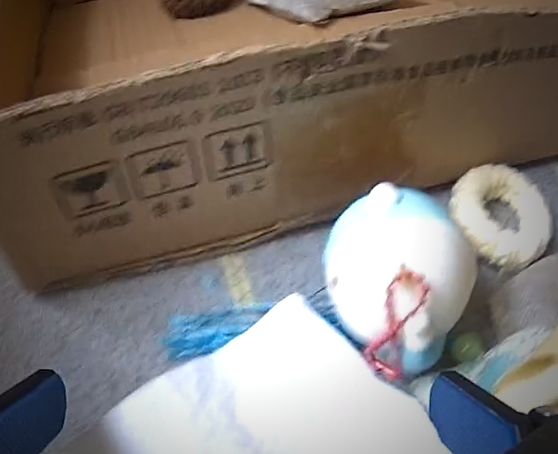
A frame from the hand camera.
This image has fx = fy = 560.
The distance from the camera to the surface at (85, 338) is 7.1 inches.
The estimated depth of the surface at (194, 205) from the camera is 7.3 inches.
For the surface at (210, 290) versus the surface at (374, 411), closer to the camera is the surface at (374, 411).
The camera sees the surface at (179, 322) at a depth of 7.2 inches.
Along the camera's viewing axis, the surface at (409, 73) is 6.8 inches out.
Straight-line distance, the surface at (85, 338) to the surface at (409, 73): 5.5 inches.
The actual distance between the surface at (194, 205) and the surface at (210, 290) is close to 1.2 inches.
